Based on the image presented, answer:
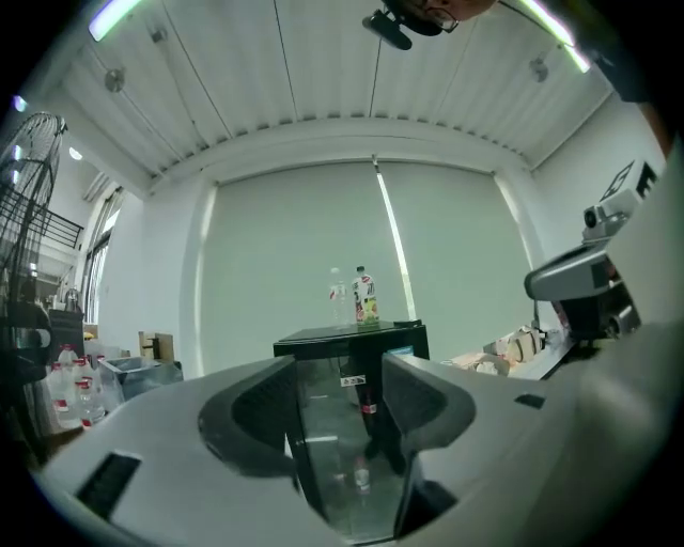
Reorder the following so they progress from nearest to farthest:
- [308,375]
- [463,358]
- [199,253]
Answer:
[308,375]
[463,358]
[199,253]

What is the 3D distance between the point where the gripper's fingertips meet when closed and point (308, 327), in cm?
109.1

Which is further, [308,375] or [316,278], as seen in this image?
[316,278]

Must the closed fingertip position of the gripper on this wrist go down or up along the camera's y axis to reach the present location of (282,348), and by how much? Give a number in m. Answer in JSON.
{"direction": "down", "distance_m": 0.125}

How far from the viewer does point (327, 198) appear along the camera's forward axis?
4.475 feet

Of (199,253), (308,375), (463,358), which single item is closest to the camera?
(308,375)

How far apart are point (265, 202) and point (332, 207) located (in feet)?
2.113

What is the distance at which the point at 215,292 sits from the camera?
119.2 centimetres

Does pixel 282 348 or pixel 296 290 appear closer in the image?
pixel 282 348

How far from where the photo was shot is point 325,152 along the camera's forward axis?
1.390 m

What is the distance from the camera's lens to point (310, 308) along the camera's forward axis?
3.800ft

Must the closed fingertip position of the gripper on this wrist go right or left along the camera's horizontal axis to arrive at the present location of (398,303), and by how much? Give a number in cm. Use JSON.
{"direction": "right", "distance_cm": 43.6}

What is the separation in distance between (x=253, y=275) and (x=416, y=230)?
4.615 ft

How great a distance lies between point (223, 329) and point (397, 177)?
6.883 ft

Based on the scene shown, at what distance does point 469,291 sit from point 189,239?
2.487 metres

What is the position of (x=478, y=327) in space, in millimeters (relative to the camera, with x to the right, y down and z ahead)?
(1194, 438, 1098)

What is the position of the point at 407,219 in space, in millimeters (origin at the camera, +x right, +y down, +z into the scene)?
(605, -498, 1312)

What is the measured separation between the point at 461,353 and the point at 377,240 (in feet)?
3.796

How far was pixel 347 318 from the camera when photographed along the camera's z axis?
1.935ft

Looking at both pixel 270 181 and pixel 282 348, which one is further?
pixel 270 181

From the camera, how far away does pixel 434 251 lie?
4.087 feet

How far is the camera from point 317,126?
4.015 feet

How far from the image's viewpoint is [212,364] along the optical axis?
1055 mm

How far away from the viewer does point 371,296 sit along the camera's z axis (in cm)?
57.7

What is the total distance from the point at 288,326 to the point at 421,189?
1.729 meters

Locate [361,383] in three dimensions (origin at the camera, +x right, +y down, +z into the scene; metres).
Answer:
(0.057, 0.261, 0.352)

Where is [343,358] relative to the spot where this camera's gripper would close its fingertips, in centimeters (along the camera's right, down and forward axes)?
(0.4, 14.5, 25.5)
